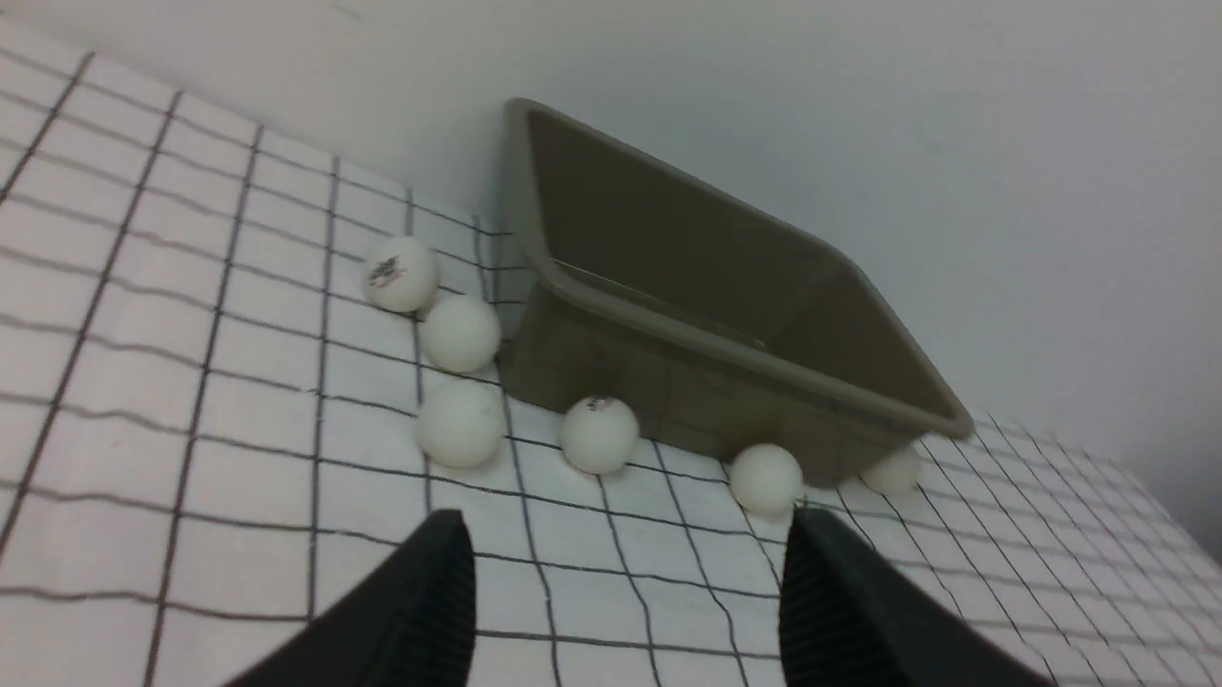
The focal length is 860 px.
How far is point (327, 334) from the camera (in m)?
0.439
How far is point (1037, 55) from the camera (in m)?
0.598
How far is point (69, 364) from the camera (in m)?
0.344
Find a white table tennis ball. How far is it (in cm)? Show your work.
Pixel: (600, 430)
Edge pixels: (590, 472), (608, 398)
Apparent size = √((608 - 590)² + (472 - 398)²) = 76 px
Real size ≈ 3.9 cm
Depth = focal length × real size / apparent size = 860 × 3.9 / 76 = 44.1 cm
